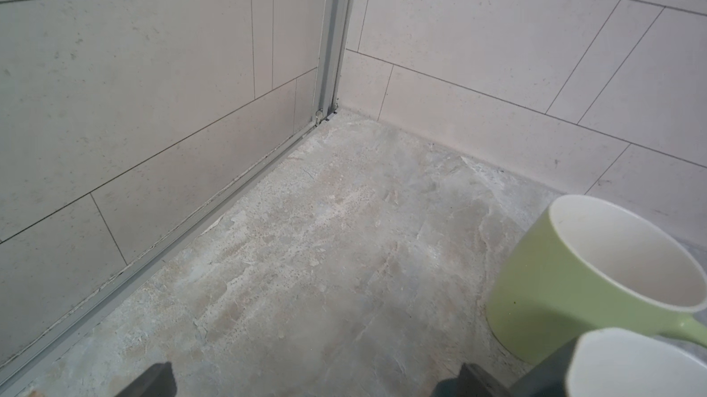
- Should you shift left or right to be lined up with the green mug at pixel (561, 277)?
- Right.
- Tell me the distance from the camera to the green mug at pixel (561, 277). I need it in cm.
- 17.7 centimetres.
